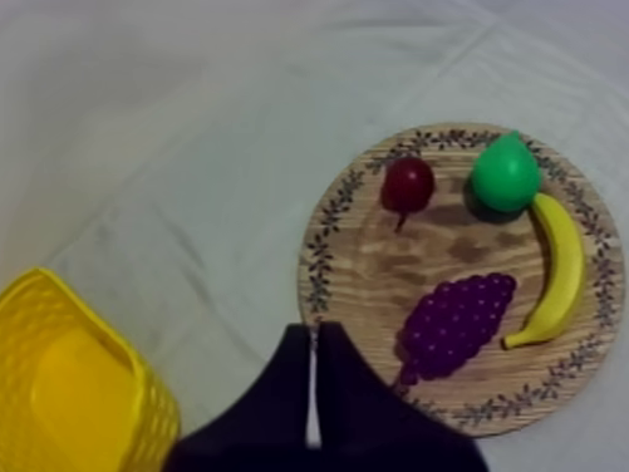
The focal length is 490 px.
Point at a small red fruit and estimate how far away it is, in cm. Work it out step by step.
Position in the image: (409, 177)
Endpoints: (387, 169), (422, 208)
Span in pixels = √((422 − 387)² + (208 − 169)²) = 52 px
True span ≈ 5.3 cm
Depth = focal length × true span ÷ span in pixels = 490 × 5.3 ÷ 52 = 49.9 cm
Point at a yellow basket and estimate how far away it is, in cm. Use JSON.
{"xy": [67, 407], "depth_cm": 48.3}
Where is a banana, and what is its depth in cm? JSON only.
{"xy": [550, 316], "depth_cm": 38.5}
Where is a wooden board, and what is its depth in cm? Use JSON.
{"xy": [372, 268], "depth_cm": 47.8}
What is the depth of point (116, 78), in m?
0.515
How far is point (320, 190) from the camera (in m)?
0.533
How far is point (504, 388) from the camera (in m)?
0.392
